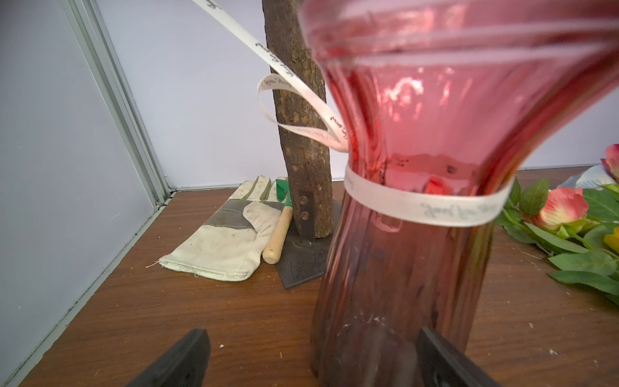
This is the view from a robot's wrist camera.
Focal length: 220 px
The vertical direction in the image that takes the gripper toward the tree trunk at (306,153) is up.
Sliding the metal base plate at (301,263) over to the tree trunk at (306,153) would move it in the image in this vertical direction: up.
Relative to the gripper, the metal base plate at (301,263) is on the left.
